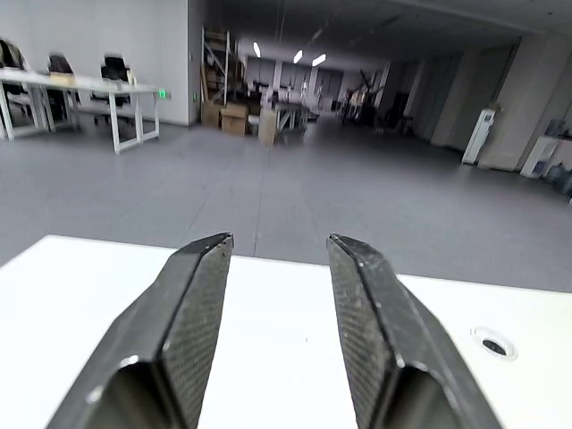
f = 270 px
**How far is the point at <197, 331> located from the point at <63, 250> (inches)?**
18.9

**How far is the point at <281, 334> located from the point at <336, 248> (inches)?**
11.6

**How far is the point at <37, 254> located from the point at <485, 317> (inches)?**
27.5

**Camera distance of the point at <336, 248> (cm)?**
8.2

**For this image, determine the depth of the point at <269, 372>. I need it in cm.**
30.0

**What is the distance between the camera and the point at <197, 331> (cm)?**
6.5

